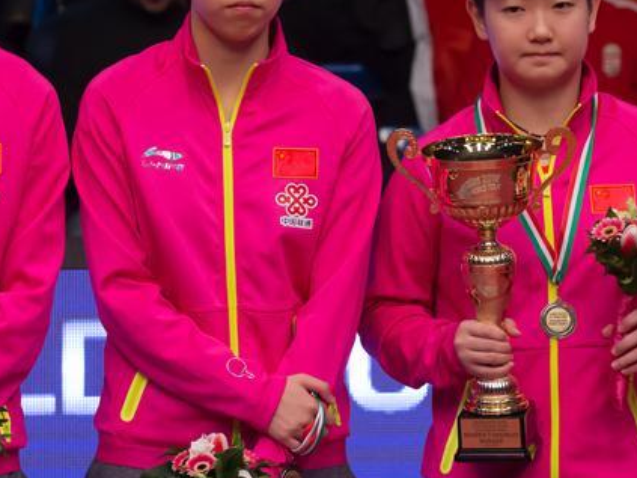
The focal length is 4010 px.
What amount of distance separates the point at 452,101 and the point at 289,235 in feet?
22.5

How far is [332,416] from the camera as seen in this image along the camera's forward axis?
25.9 feet

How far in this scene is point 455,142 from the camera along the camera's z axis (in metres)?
7.88

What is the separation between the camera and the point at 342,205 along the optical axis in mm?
8156

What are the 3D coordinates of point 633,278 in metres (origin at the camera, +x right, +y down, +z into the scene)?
(0.60, 0.07, 7.64)

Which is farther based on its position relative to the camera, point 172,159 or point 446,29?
point 446,29

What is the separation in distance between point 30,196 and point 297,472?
2.72 feet

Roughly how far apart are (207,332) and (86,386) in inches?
91.3

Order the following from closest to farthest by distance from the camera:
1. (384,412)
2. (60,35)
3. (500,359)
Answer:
(500,359)
(384,412)
(60,35)

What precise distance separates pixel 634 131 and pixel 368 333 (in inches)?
27.6

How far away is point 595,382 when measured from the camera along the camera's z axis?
7.99 m

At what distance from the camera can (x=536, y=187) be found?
319 inches

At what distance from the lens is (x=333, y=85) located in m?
8.40

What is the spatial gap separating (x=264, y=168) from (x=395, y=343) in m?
0.44

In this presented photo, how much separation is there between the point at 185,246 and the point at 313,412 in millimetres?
457

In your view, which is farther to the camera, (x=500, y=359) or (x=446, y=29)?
(x=446, y=29)

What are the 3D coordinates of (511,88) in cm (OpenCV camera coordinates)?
(40, -32, 838)

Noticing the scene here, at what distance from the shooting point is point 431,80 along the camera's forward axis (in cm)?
1503

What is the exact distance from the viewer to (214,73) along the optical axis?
8.27 metres

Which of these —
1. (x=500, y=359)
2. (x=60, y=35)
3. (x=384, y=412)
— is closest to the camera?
(x=500, y=359)

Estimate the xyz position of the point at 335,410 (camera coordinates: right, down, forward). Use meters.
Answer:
(0.03, 0.34, 7.91)

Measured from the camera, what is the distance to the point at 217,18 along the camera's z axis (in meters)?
8.11

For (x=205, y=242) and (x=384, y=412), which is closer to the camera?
(x=205, y=242)
